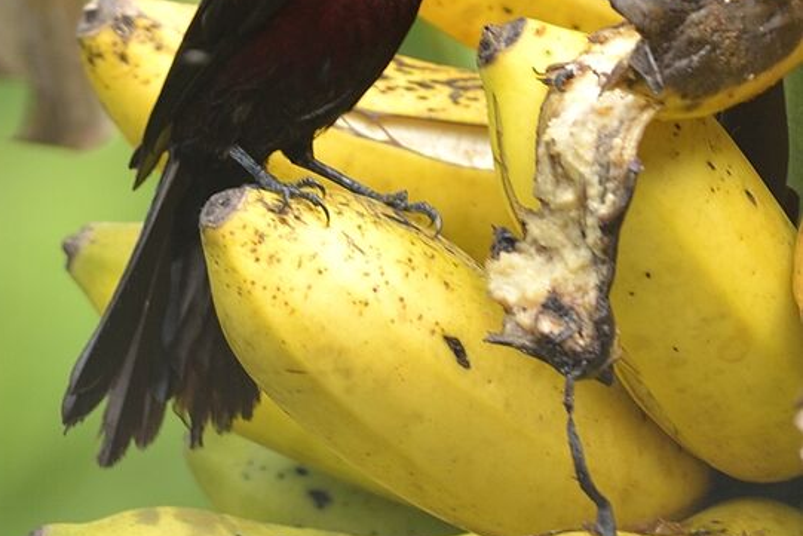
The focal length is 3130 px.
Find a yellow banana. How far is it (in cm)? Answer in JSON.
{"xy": [420, 371], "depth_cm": 68.3}
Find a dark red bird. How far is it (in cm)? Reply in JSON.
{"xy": [263, 85], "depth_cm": 71.0}
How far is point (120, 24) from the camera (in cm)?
79.3
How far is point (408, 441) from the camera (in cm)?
69.0
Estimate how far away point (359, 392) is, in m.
0.68
